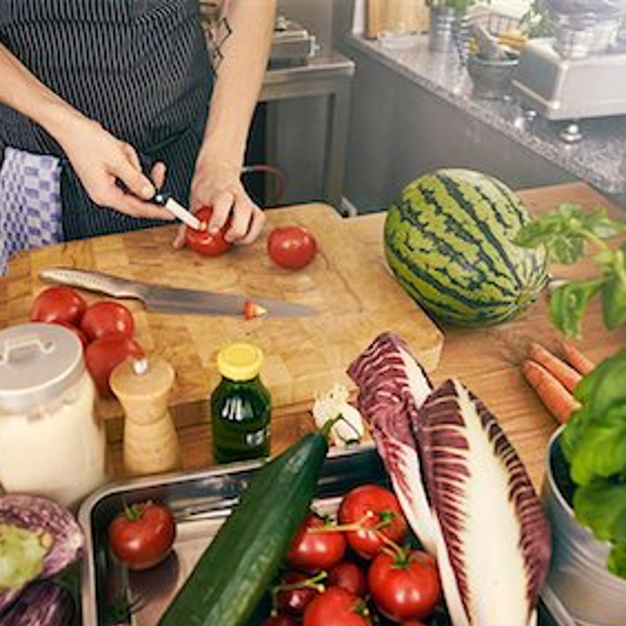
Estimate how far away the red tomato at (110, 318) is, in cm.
94.7
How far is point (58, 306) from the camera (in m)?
0.98
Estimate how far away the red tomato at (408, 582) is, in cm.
60.1
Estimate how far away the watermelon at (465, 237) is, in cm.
96.9
